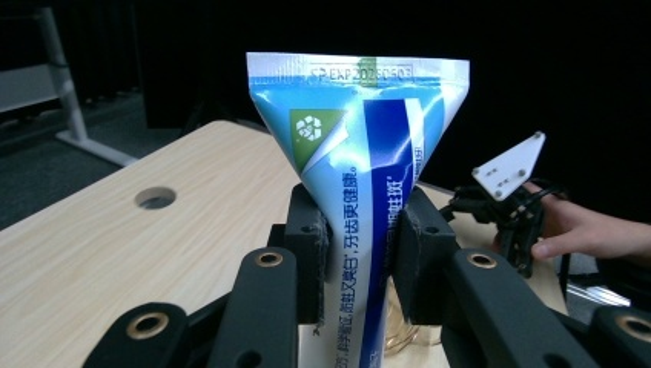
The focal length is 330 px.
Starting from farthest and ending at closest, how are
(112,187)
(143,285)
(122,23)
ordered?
(122,23), (112,187), (143,285)

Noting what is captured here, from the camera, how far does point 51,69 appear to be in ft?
4.503

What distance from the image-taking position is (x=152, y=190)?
44.3 centimetres

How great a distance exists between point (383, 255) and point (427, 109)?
4.0 centimetres

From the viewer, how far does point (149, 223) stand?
0.393 meters

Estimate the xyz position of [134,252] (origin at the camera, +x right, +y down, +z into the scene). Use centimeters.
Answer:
(-20.6, 7.3, 35.6)

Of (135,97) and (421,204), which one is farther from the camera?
(135,97)

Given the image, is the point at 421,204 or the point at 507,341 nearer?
the point at 507,341

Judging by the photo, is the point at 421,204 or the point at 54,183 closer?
the point at 421,204

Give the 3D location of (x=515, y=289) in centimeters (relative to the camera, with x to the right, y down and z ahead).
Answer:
(3.6, 2.0, 6.2)

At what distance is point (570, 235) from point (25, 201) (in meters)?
1.674

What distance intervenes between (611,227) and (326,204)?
1.372 feet

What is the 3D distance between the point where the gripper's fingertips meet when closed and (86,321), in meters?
0.301

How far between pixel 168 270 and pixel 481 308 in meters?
0.350

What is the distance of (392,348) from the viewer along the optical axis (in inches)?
12.03

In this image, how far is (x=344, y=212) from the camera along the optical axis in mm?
85

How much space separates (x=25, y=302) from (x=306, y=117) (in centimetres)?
35.6

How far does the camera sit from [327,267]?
0.090 meters

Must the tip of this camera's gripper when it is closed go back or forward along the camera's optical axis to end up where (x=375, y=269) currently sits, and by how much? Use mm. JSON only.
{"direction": "back", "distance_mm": 24}

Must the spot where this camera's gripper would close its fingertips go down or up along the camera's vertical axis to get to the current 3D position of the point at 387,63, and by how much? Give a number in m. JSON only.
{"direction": "up", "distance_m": 0.039}

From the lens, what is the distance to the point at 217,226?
1.338 feet

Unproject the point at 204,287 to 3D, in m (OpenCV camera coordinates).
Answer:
(-0.122, 0.104, 0.335)

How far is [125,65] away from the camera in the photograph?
207.9cm

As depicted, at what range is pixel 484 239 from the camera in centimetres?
46.6

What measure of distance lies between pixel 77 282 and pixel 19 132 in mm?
1833

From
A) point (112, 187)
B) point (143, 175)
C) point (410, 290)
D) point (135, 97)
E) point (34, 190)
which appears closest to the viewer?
point (410, 290)

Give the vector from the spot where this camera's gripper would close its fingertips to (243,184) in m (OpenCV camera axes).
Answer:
(-0.129, -0.007, 0.369)
